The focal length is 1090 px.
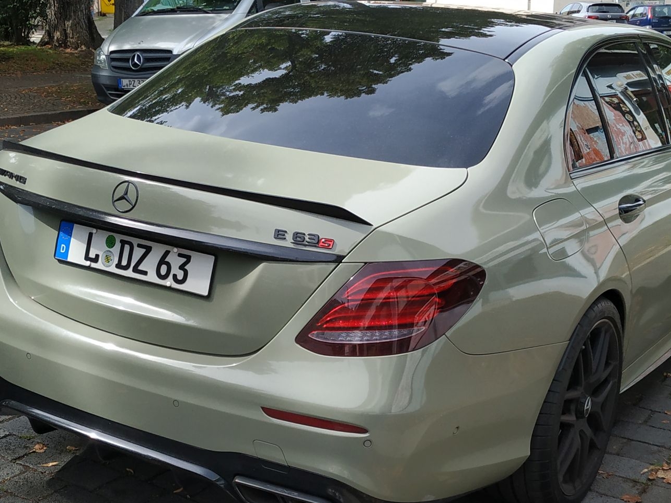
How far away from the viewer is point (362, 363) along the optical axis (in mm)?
2982

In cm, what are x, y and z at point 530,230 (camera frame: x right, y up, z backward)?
(62, 7, -349)

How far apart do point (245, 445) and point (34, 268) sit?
97 cm

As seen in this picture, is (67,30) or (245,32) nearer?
(245,32)

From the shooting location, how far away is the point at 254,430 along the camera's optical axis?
10.1 ft

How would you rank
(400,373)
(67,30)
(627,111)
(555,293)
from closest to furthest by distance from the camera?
(400,373), (555,293), (627,111), (67,30)

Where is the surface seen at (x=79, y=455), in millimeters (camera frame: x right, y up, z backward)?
(-1014, -810, -4281)

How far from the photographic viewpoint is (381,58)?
405 cm

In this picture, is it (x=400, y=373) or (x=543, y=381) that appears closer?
(x=400, y=373)

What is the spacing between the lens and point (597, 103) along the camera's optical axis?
168 inches

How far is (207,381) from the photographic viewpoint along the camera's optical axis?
313 cm

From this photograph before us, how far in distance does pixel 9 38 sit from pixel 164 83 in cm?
2658

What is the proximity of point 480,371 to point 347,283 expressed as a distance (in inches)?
20.9

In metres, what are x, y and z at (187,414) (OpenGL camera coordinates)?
(-0.43, -0.48, -3.17)

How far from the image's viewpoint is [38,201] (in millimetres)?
3521

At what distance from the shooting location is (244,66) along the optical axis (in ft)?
13.8

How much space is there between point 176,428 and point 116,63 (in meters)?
11.3

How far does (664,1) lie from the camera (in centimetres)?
5502

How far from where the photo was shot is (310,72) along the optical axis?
400 centimetres

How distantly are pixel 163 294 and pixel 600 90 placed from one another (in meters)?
2.05

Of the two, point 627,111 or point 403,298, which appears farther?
point 627,111

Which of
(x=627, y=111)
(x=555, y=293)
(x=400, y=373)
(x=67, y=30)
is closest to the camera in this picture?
(x=400, y=373)

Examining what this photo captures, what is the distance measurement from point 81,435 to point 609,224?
201 centimetres
